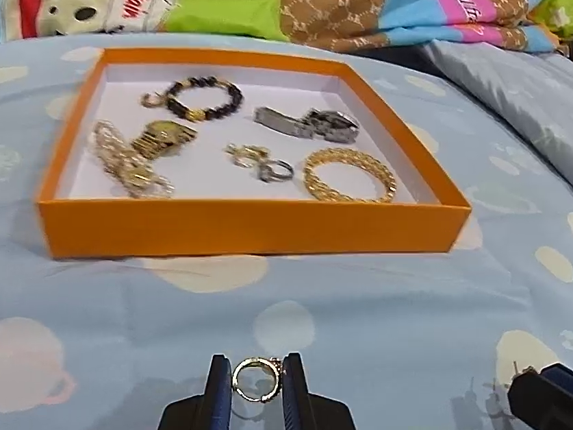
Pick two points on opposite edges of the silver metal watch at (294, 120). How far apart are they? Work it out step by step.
Physical size ≈ 7.2 cm
Edge pixels: (255, 114), (358, 130)
Size in the image = √((358 - 255)² + (130 - 114)²) = 104 px
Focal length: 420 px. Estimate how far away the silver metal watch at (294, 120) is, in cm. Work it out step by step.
Depth = focal length × physical size / size in the image = 420 × 7.2 / 104 = 29.1 cm
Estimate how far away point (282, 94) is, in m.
0.33
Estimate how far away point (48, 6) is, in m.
0.38
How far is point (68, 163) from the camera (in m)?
0.20
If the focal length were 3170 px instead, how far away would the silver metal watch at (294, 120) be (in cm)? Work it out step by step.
Depth = focal length × physical size / size in the image = 3170 × 7.2 / 104 = 219.5 cm
